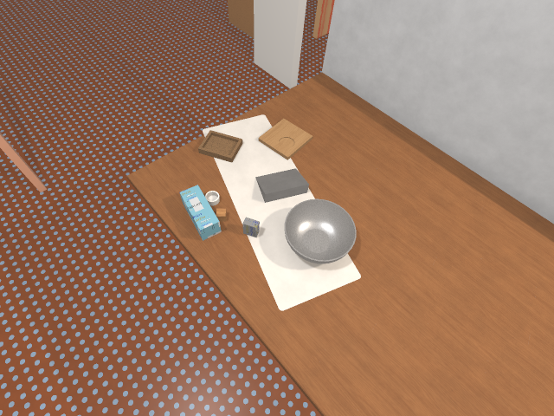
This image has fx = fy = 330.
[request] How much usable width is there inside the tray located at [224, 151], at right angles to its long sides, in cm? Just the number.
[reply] 6.9
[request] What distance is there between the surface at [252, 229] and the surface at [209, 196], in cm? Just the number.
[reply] 17.7
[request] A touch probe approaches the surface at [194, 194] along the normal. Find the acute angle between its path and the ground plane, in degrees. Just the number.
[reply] 90
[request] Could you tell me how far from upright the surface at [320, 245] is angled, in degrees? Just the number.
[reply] 90
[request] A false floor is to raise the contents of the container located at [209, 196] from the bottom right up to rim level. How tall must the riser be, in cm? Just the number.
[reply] 1.6
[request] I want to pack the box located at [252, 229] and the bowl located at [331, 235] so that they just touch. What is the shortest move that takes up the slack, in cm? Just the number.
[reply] 6.4
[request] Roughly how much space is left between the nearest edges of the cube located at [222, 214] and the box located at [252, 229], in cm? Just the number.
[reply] 5.6
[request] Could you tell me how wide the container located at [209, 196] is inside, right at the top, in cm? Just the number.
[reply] 3.1
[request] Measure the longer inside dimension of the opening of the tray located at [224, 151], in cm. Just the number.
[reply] 9.2
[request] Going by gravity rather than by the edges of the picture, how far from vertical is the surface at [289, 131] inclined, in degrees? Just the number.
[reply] 90
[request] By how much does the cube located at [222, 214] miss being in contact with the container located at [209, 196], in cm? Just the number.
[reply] 2.8
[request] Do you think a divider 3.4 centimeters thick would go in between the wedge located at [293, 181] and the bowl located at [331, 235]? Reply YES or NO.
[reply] YES
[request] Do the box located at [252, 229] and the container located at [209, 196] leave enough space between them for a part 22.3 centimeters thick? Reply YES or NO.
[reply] NO
